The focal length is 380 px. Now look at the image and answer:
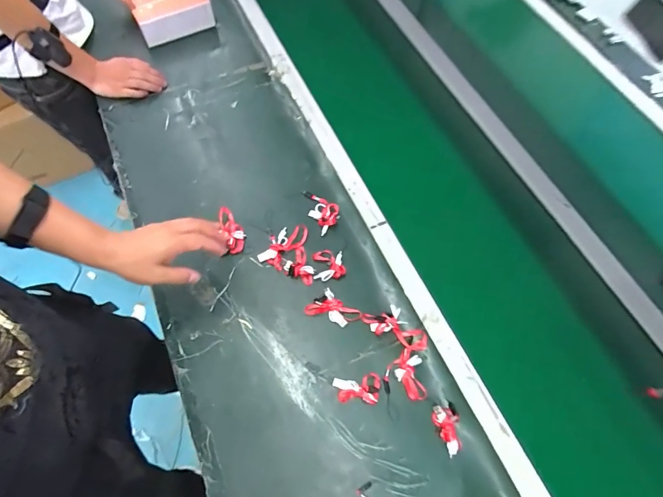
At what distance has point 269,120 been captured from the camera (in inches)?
33.42

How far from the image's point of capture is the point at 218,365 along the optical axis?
624mm

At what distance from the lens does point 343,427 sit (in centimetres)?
58.9

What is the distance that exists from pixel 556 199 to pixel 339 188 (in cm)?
43.2

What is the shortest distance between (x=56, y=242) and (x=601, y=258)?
88.6 cm

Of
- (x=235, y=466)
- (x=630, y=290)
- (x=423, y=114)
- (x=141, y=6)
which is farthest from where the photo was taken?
(x=423, y=114)

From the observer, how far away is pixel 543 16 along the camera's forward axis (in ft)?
3.385

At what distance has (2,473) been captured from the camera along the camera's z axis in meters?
0.283

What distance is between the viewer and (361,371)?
630mm

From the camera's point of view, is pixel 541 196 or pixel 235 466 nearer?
pixel 235 466

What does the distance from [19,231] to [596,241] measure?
2.974 ft

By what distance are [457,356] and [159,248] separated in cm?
49.4

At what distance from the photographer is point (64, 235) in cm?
45.2

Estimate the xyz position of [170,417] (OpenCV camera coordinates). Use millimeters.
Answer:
(-462, 487, 1091)

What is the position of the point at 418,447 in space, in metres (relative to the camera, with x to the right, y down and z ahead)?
(0.132, 0.301, 0.584)

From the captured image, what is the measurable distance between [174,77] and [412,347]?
885 mm

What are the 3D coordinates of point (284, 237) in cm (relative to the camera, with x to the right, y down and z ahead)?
(-9.0, -2.0, 71.8)

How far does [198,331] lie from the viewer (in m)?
0.643

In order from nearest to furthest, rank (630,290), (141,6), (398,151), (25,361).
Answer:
(25,361) → (630,290) → (141,6) → (398,151)

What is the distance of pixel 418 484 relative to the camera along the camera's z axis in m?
0.562

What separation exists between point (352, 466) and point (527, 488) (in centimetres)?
25.0

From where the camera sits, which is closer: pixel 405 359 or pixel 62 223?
pixel 62 223

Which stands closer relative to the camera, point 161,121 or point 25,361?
point 25,361
